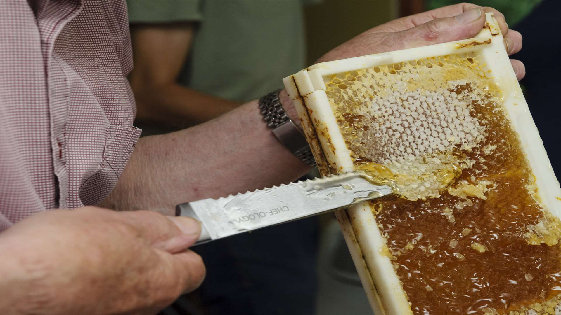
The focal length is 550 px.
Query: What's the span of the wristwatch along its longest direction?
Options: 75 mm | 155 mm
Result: 75 mm
